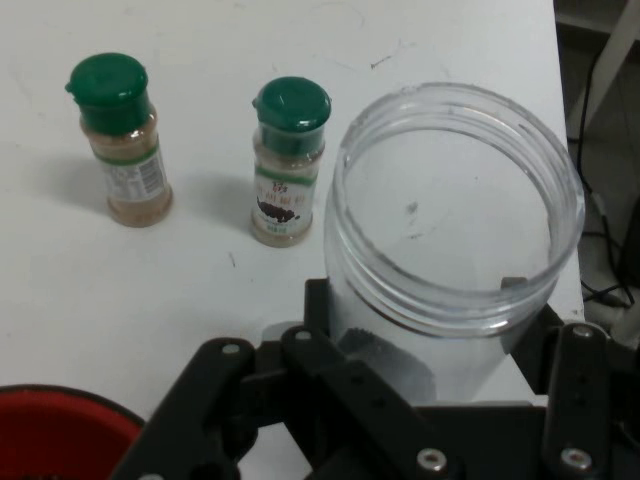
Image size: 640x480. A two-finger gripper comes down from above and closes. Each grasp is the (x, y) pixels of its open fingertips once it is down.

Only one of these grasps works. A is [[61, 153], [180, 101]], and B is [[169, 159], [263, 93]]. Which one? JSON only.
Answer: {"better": "A", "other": "misses"}

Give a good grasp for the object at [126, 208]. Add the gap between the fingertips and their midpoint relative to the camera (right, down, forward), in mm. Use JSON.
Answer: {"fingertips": [[55, 133], [177, 111]], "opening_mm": 62, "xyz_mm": [-105, -61, 317]}

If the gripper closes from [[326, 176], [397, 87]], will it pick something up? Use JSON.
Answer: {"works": false, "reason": "slips"}

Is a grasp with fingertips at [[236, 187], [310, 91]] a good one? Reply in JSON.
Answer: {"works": true}

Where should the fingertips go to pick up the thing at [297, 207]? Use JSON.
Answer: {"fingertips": [[231, 140], [348, 147]]}

